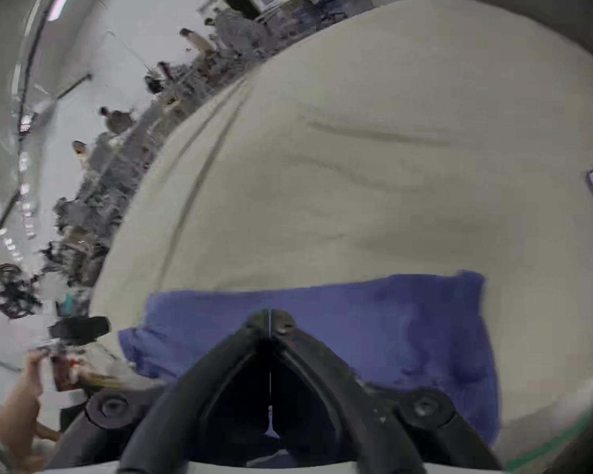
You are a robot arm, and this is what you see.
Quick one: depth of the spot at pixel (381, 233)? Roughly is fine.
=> 247 millimetres
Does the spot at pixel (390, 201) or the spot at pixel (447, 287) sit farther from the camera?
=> the spot at pixel (390, 201)
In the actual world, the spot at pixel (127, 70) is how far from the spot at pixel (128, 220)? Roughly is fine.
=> 8111 millimetres
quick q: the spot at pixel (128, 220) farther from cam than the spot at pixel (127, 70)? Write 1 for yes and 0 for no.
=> 0
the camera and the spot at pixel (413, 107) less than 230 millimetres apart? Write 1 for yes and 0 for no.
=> 0
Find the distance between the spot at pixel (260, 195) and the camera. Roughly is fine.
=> 400 millimetres
